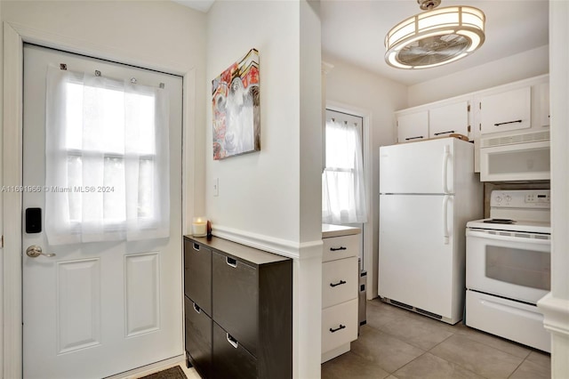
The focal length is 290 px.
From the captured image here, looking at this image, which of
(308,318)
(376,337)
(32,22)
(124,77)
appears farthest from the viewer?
(376,337)

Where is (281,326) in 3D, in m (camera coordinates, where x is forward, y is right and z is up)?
(1.39, -0.01, -0.65)

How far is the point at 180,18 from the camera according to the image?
2195mm

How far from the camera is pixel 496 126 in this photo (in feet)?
9.45

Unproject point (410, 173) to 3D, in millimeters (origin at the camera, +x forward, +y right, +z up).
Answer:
(3064, 1324, 173)

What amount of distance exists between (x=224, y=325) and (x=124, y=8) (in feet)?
7.05

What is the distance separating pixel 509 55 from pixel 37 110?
13.4 ft

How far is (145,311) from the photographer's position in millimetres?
2109

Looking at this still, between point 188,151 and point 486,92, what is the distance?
9.68 ft

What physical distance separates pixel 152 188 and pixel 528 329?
10.3 feet

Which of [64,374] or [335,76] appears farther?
[335,76]

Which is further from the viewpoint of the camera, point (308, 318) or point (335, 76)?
point (335, 76)

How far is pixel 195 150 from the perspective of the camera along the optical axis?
2268 mm

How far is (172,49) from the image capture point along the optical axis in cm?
217

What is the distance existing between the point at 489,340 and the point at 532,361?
330 millimetres

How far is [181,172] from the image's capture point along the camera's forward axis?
2.26m

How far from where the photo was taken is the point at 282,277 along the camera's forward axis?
4.59 ft

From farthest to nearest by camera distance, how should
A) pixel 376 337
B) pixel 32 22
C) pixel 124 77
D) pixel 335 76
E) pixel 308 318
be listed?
pixel 335 76
pixel 376 337
pixel 124 77
pixel 32 22
pixel 308 318

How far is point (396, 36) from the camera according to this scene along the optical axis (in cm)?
173

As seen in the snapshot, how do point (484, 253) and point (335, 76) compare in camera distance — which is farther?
point (335, 76)

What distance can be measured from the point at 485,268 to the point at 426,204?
749 millimetres

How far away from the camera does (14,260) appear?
167 cm

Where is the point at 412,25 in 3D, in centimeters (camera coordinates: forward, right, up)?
(163, 72, 92)
